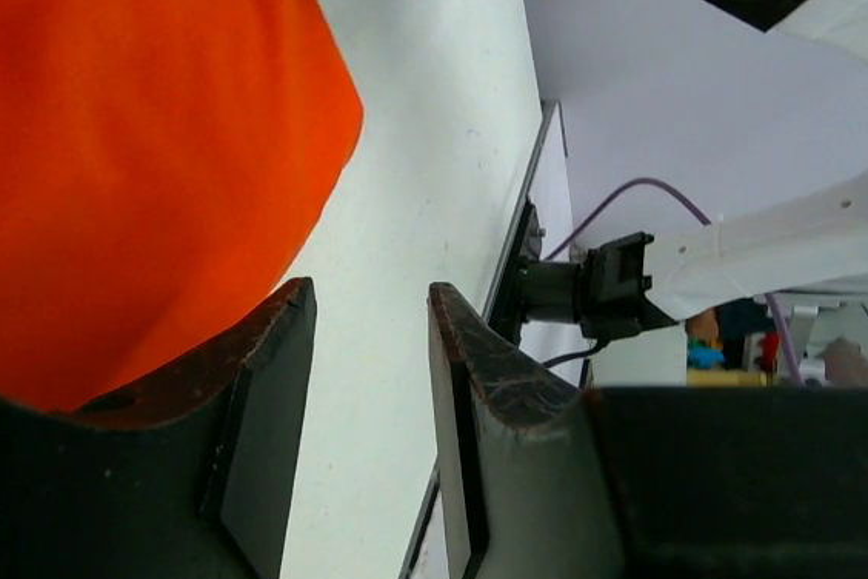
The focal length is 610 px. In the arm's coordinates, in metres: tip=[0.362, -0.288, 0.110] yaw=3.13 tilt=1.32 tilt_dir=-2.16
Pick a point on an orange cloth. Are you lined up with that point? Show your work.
Orange cloth: pixel (137, 113)
Spot straight below the gripper: (161, 287)
Error right in the picture ≈ -0.015 m
Error up in the picture ≈ 0.049 m
Picture right, in the arm's axes = (cos(yaw), sin(yaw)) = (cos(3.13), sin(3.13)) = (-1.000, 0.012)
Picture up, in the arm's axes = (-sin(yaw), cos(yaw)) = (-0.012, -1.000)
Move = error right × picture right + error up × picture up = -0.015 × (-1.000, 0.012) + 0.049 × (-0.012, -1.000) = (0.014, -0.049) m
New position = tip + move = (0.362, -0.288) + (0.014, -0.049) = (0.376, -0.337) m
Distance to move = √(0.014² + (-0.049)²) = 0.051 m
Lined up (within 0.02 m)? 0.051 ≥ 0.02, so no
